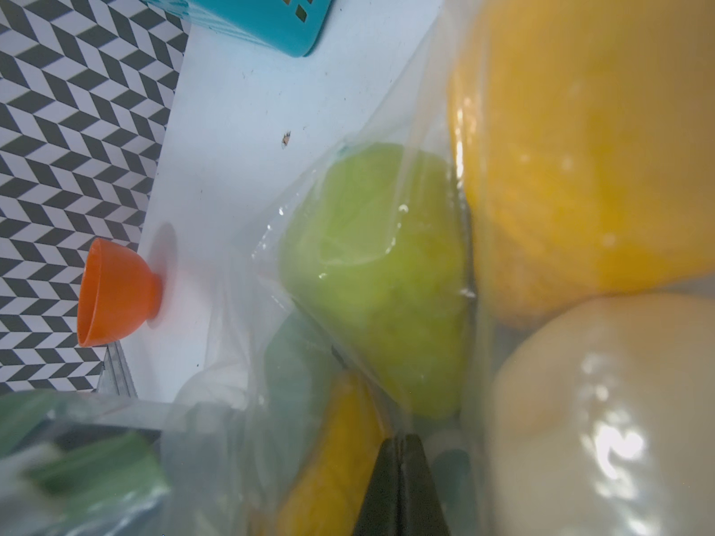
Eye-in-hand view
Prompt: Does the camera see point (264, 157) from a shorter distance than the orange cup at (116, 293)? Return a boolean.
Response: true

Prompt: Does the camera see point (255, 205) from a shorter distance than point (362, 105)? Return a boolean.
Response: false

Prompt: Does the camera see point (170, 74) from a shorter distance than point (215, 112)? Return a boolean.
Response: false

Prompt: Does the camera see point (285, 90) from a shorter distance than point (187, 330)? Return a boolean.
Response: true

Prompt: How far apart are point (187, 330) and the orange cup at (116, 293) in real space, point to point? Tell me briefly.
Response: ~8.0 centimeters

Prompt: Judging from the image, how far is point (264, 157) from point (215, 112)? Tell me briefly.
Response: My estimate is 13.4 centimeters.

